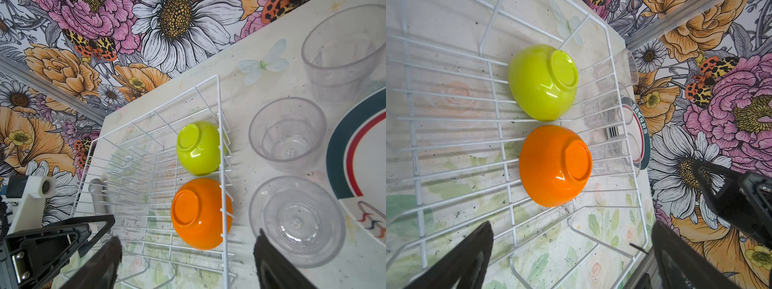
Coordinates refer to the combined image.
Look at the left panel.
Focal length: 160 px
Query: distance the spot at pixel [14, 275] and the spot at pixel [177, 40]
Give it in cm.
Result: 55.0cm
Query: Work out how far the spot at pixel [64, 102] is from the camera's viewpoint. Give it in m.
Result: 0.743m
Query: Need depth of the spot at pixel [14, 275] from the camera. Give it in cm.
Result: 15.4cm
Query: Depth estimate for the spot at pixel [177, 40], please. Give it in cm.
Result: 49.1cm
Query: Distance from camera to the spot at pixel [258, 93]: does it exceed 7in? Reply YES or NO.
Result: YES
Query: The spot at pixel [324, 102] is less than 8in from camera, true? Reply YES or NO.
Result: NO
